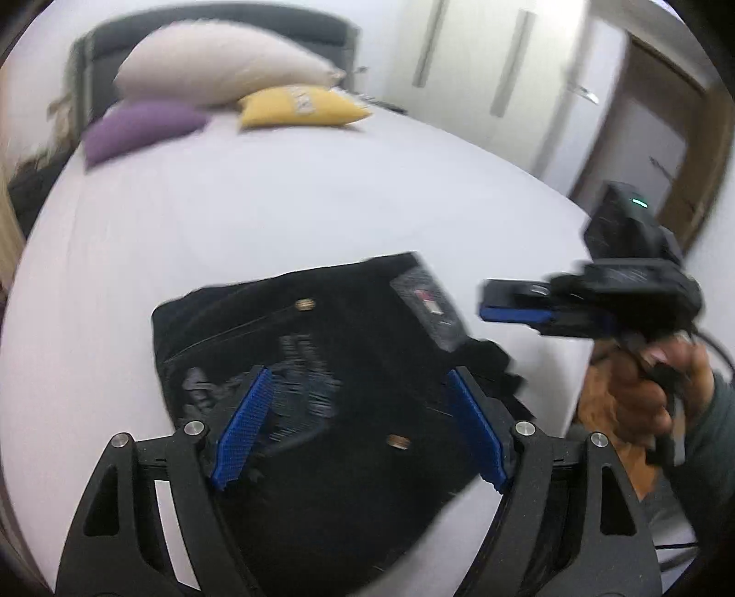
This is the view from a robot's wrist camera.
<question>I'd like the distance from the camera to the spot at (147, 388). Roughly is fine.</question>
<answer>18 centimeters</answer>
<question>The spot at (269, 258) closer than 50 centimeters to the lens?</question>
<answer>Yes</answer>
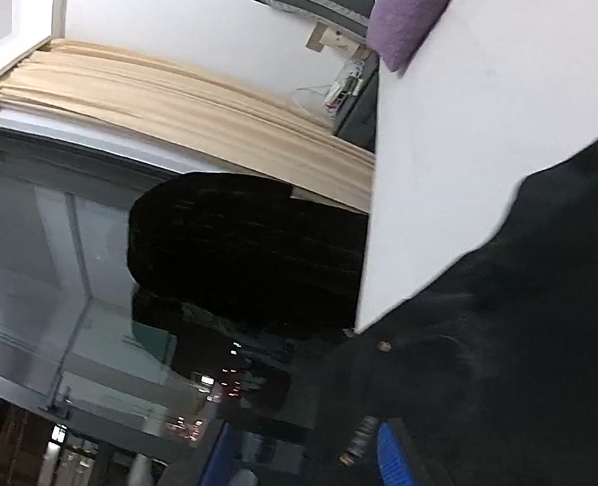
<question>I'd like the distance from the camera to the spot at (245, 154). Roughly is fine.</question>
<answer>184 centimeters</answer>
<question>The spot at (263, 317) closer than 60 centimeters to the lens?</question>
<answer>No</answer>
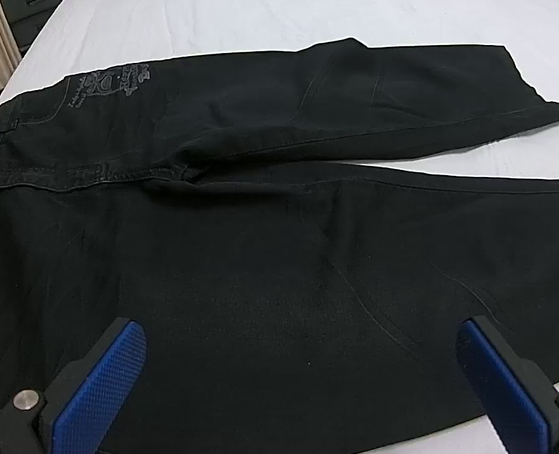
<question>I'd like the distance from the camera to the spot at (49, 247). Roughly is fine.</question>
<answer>28 centimeters</answer>
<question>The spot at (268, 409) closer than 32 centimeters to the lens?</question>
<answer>Yes</answer>
